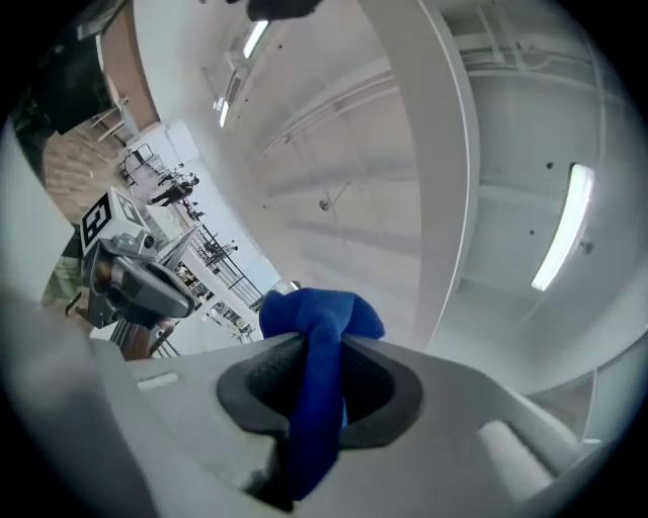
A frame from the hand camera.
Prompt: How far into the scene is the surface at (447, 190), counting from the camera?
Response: 517 millimeters

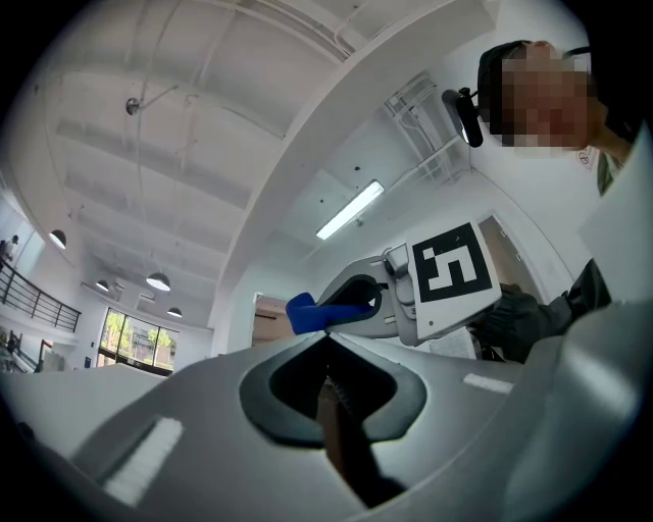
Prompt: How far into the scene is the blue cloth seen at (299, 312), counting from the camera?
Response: 178 millimeters

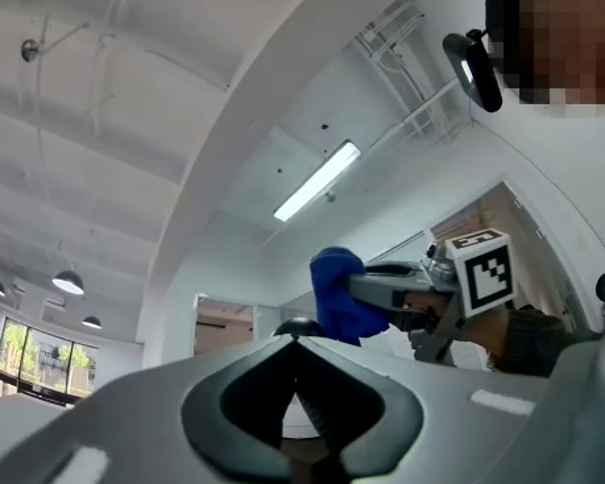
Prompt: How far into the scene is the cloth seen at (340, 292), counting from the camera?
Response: 228 millimeters

